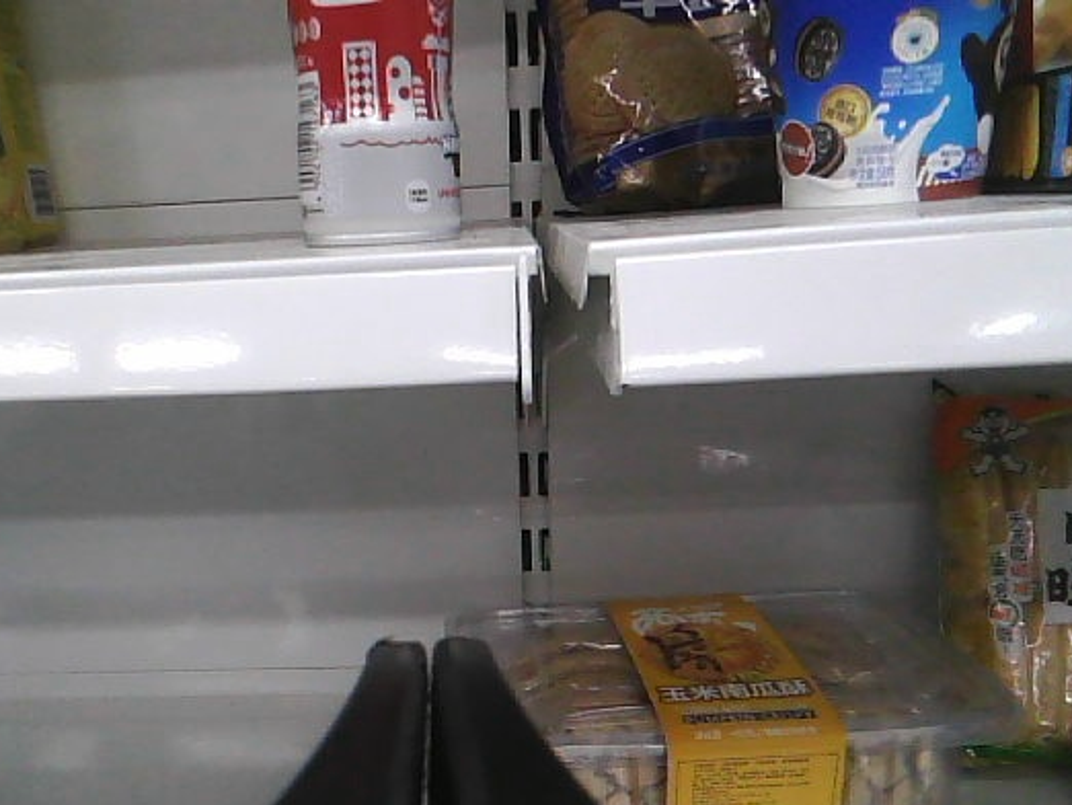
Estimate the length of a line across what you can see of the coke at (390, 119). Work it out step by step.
Actual span ≈ 4.9 cm
Edges: (298, 124), (454, 117)
Span in pixels = sqrt((454 - 298)^2 + (124 - 117)^2) = 156 px
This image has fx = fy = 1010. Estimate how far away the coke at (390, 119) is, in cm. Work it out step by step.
Distance = focal length * actual span / span in pixels = 1010 * 4.9 / 156 = 31.7 cm
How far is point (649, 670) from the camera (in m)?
0.473
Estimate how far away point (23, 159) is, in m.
0.542
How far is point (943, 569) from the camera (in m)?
0.571
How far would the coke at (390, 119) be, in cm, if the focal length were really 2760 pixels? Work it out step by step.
Distance = focal length * actual span / span in pixels = 2760 * 4.9 / 156 = 86.7 cm
